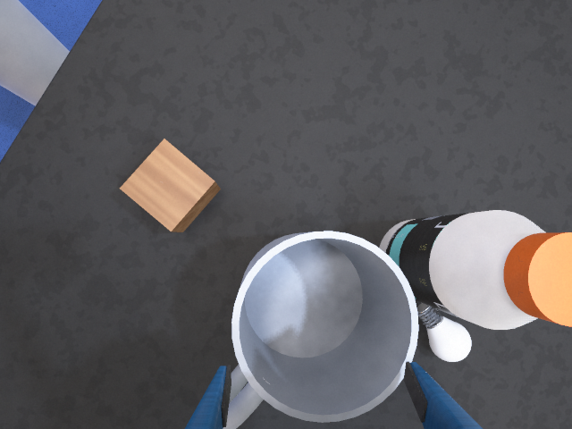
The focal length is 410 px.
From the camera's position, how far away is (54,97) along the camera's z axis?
24.7cm

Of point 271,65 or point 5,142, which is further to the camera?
point 5,142

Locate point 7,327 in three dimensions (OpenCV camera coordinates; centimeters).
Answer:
(-16.3, 6.6, 23.8)

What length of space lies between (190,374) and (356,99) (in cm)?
19.9

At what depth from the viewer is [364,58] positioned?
0.263 m

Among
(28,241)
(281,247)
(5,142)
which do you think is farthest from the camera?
(5,142)

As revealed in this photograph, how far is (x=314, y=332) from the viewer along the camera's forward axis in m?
0.247

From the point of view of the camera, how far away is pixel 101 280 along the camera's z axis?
24.3 centimetres

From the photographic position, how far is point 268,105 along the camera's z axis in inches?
10.10

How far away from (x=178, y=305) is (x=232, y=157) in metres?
0.096

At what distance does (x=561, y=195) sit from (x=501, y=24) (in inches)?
4.72

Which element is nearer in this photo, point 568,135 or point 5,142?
point 568,135

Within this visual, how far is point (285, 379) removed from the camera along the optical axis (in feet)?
0.654

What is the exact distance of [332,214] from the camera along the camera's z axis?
256 millimetres

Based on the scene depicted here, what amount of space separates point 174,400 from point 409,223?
0.173 meters

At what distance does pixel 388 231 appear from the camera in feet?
0.845

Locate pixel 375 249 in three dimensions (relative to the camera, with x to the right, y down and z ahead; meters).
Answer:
(0.038, 0.015, 0.172)
